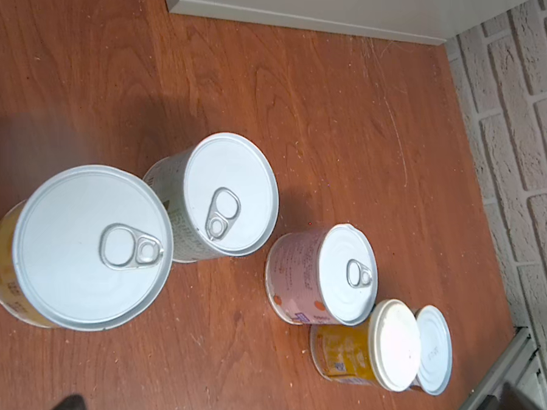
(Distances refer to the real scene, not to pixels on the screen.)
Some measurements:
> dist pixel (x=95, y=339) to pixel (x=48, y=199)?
100 mm
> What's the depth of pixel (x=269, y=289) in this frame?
349 mm
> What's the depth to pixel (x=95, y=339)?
259 mm
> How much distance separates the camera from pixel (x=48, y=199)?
195 mm
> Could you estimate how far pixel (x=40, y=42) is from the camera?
261 mm
